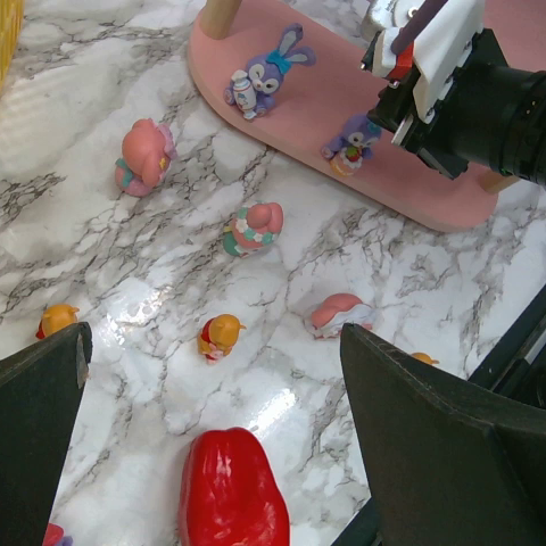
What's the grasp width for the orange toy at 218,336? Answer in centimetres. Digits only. 2.8
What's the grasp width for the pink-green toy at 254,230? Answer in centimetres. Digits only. 3.5
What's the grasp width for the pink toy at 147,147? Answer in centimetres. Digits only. 4.1
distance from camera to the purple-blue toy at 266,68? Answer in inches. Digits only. 15.2
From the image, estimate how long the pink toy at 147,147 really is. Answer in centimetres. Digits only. 6.5
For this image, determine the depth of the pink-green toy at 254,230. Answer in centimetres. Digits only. 36.4
